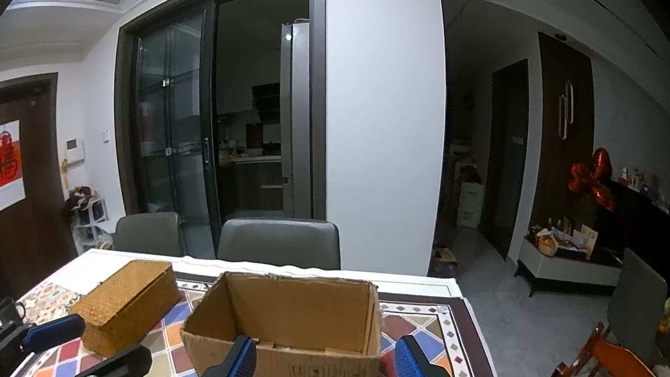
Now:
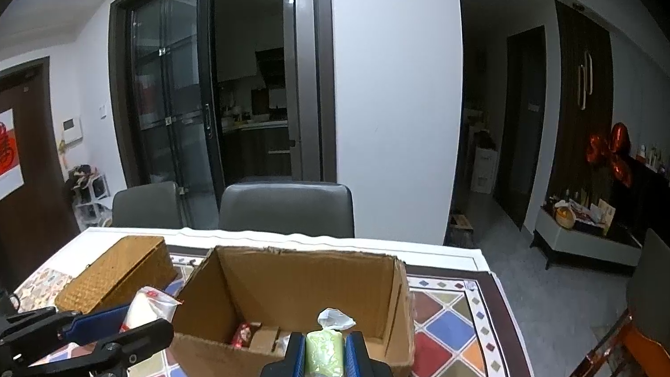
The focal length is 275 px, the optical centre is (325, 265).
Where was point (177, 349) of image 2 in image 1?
[194, 351]
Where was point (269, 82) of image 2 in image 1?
[264, 118]
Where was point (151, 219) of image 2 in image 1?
[152, 246]
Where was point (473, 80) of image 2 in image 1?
[460, 116]
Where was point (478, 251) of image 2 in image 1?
[452, 280]
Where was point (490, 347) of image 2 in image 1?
[458, 360]
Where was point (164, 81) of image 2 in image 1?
[166, 111]
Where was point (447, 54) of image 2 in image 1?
[431, 96]
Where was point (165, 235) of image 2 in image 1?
[171, 262]
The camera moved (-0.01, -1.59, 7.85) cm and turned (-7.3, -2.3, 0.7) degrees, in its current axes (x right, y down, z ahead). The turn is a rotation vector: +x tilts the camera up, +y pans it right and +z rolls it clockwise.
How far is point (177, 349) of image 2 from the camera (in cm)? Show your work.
Same point in image 1: (194, 351)
Lens distortion: too large to triangulate
Depth by eye: about 22.6 cm
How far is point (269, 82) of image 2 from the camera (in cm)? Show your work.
Same point in image 1: (264, 118)
Lens distortion: too large to triangulate
Depth by eye: about 300.9 cm
